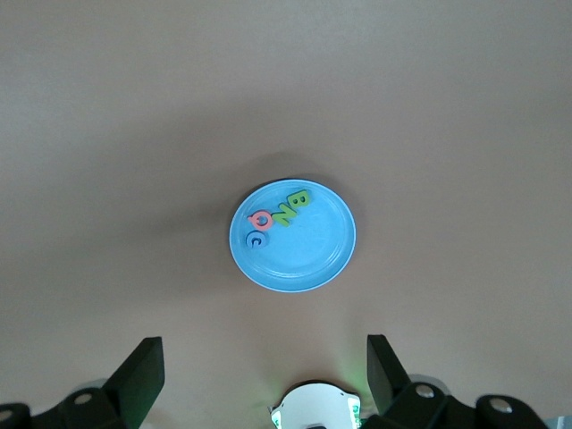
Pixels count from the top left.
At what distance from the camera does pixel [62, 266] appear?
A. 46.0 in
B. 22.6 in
B.
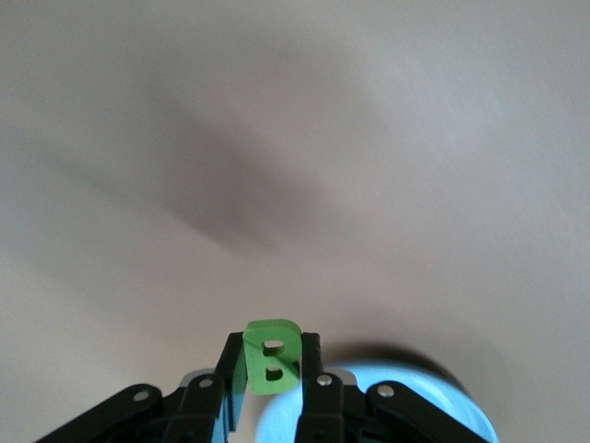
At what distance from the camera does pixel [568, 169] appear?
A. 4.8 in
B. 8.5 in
B.
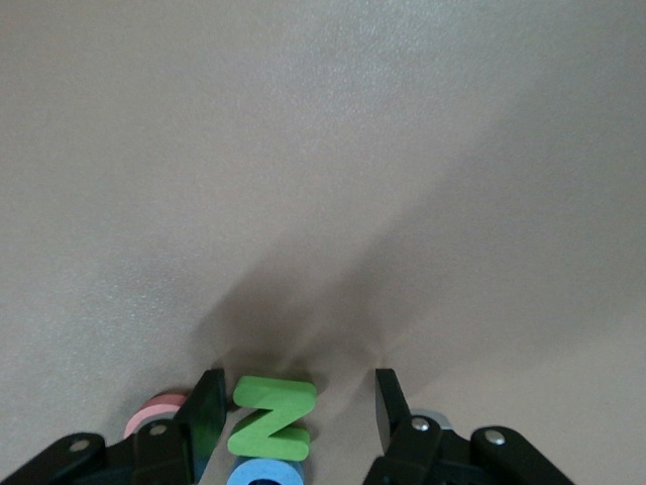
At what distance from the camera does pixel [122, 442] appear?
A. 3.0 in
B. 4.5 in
B.
